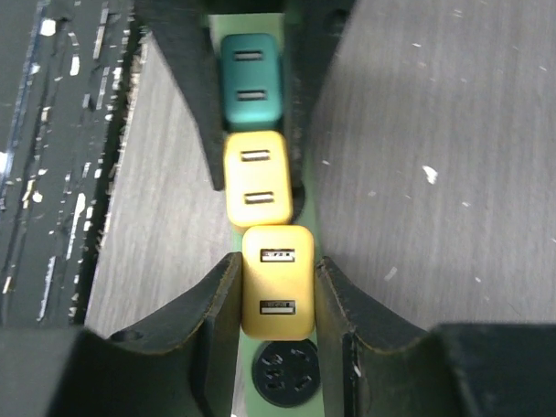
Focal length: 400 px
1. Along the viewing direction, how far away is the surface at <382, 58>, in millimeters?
It's 247 mm away.
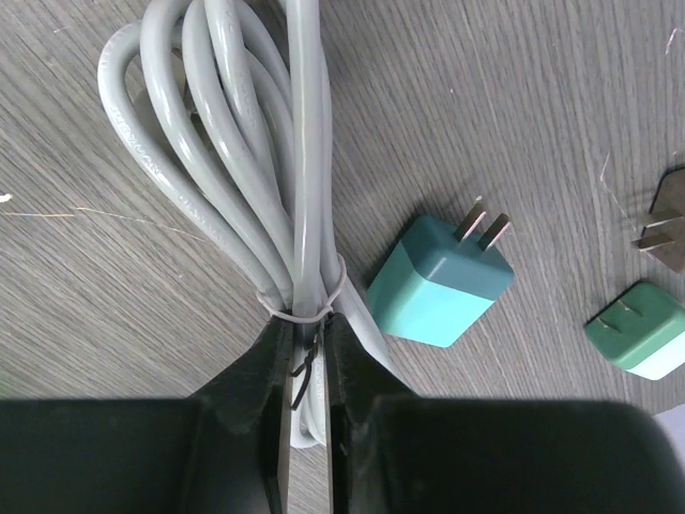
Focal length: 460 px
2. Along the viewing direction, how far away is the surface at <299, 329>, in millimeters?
It's 128 mm away.
